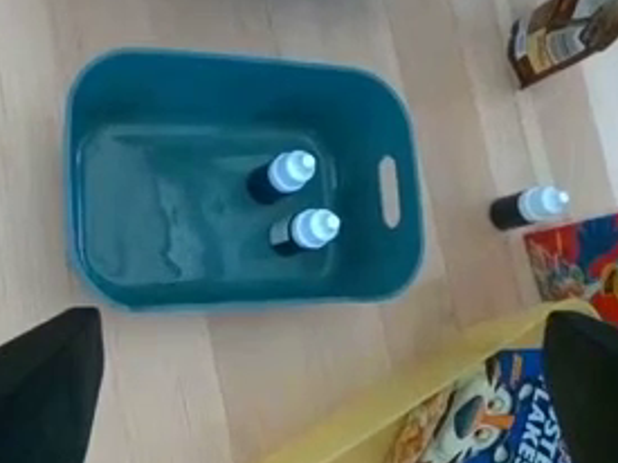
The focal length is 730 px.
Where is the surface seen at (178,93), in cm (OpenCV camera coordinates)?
(-5.9, -6.2, 32.4)

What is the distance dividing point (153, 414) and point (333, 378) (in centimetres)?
9.2

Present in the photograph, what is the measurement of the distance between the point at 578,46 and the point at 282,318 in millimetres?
219

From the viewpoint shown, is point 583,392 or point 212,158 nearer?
point 583,392

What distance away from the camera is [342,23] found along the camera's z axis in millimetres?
404

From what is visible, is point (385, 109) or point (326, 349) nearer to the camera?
point (385, 109)

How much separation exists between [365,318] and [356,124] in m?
0.10

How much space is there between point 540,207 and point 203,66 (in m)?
0.20

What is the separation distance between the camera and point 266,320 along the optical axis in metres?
0.35

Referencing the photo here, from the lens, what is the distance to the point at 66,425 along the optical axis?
90 mm

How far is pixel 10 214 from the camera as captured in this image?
0.31 m

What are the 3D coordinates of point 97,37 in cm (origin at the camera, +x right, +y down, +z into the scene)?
(-10.1, -9.2, 34.0)

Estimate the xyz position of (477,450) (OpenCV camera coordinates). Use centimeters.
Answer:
(7.1, 9.4, 31.9)

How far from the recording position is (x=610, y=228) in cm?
38.3

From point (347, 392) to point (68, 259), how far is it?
0.495 ft

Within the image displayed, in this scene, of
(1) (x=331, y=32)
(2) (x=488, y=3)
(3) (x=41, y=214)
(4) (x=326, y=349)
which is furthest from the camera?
(2) (x=488, y=3)

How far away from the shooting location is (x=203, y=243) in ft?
1.13

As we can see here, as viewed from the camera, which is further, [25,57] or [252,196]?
[252,196]

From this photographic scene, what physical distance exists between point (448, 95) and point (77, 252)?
0.25m

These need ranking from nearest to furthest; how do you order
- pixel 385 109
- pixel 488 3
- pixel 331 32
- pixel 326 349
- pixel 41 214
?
pixel 41 214 < pixel 385 109 < pixel 326 349 < pixel 331 32 < pixel 488 3

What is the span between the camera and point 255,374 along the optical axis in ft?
1.14

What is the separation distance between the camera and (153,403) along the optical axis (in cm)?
32.4

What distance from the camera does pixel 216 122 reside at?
13.84 inches
